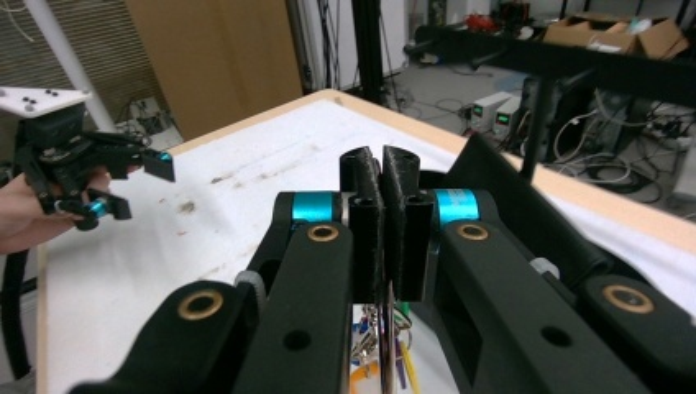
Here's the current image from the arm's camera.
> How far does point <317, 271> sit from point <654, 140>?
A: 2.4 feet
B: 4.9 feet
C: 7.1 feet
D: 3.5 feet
C
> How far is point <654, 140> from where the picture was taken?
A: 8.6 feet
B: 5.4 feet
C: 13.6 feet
B
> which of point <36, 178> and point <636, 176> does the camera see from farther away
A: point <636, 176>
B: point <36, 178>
A
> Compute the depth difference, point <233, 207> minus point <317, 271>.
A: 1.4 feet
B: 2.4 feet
A
